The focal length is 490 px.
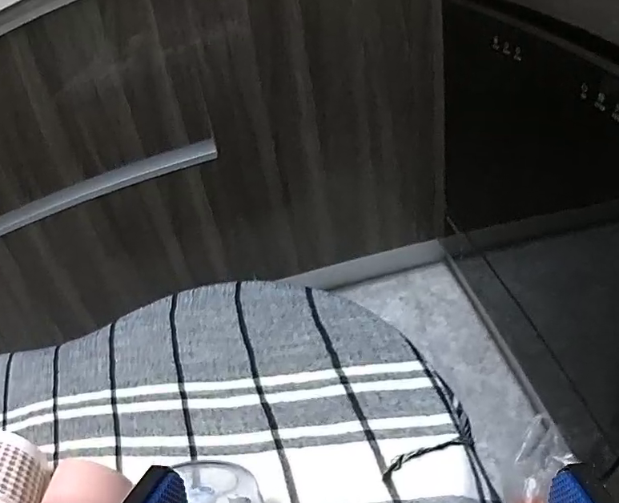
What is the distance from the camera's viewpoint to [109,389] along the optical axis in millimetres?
369

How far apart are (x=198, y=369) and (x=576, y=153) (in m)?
0.445

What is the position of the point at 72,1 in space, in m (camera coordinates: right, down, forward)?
(-0.369, -0.397, 0.625)

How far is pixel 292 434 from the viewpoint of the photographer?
0.311 metres

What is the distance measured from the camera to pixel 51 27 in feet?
2.101

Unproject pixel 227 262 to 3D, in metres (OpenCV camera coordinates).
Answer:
(-0.166, 0.019, 0.981)

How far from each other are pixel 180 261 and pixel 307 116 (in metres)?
0.371

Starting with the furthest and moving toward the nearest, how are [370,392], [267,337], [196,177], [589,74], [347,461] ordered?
1. [196,177]
2. [589,74]
3. [267,337]
4. [370,392]
5. [347,461]

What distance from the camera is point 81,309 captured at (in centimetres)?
96.3

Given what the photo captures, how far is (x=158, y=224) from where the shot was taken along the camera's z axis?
896 millimetres

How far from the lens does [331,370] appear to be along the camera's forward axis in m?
0.346

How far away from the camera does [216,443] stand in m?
0.315

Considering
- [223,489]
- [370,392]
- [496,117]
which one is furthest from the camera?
[496,117]

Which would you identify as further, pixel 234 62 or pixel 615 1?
pixel 234 62

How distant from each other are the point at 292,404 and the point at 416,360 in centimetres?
9.5

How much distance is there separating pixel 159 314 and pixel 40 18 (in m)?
0.557

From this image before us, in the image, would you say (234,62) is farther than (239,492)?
Yes

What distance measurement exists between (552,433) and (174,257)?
29.67 inches

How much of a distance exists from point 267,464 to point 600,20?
476mm

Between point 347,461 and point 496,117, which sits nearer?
point 347,461

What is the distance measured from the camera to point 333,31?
749 mm

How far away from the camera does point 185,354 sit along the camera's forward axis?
383mm

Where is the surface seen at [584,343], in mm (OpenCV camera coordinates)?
(349, 108, 546)
